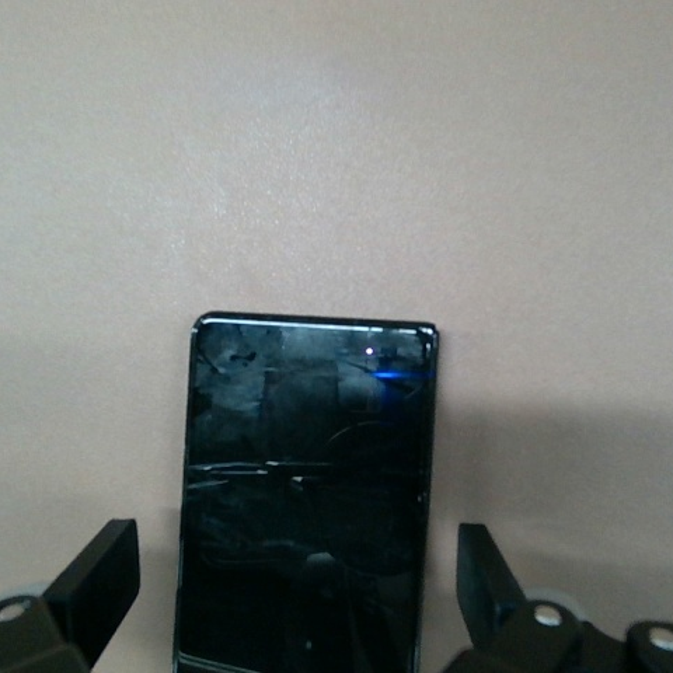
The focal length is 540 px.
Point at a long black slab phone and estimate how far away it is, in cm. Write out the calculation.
Location: (303, 491)
Edge pixels: (183, 490), (427, 504)
Size in the image = sqrt((427 - 183)^2 + (504 - 490)^2) = 244 px
Actual size: about 7.1 cm
Depth = focal length * actual size / size in the image = 540 * 7.1 / 244 = 15.7 cm
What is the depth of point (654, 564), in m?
0.155
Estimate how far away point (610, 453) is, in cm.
15.6
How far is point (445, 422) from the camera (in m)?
0.161
